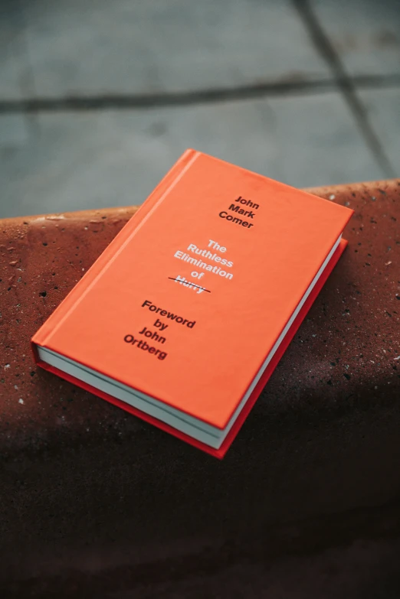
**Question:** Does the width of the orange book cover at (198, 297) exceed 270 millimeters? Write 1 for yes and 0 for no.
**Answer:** 0

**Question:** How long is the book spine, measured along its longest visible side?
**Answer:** It's about 182 millimeters long.

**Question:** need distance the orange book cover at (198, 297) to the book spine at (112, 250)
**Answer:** The distance is about 77 millimeters.

